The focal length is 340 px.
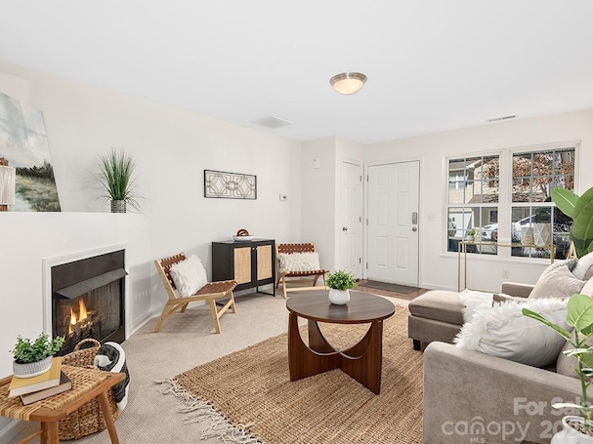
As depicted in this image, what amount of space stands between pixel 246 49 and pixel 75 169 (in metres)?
1.94

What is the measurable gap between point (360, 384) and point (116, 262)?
7.63 feet

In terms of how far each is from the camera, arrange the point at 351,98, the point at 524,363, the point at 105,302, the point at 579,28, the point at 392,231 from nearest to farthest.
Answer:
1. the point at 524,363
2. the point at 579,28
3. the point at 105,302
4. the point at 351,98
5. the point at 392,231

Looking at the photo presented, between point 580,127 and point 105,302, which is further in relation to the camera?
point 580,127

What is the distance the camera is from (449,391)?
148 cm

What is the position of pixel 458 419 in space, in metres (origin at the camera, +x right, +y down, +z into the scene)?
(0.71, 0.86, 1.45)

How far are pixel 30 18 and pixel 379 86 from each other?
2728 millimetres

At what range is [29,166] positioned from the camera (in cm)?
268

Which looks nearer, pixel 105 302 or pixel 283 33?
pixel 283 33

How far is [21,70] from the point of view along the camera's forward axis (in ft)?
9.21

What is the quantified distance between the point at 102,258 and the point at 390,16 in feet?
9.30

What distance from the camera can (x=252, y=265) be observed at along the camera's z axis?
442 centimetres

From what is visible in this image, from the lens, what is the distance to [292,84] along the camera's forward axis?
10.5ft

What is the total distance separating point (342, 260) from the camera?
17.9 feet

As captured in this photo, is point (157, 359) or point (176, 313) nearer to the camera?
point (157, 359)

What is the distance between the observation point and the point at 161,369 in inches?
101

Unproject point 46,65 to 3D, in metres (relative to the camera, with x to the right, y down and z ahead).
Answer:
(-2.08, -1.30, 2.84)

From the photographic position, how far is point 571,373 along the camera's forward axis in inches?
50.7

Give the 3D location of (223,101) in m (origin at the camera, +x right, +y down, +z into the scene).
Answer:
(-0.81, -1.33, 3.74)

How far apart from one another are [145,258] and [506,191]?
471 cm

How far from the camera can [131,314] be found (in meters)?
3.34

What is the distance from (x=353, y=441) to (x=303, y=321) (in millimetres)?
1912

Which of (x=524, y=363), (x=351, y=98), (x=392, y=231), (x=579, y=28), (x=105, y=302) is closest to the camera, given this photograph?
(x=524, y=363)
